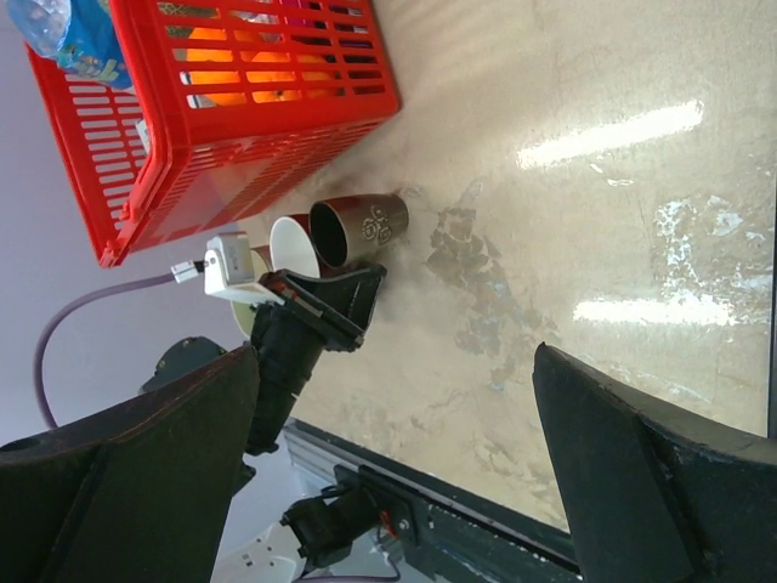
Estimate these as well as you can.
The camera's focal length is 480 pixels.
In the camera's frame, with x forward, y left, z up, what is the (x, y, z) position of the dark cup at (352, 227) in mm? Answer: (438, 42, 65)
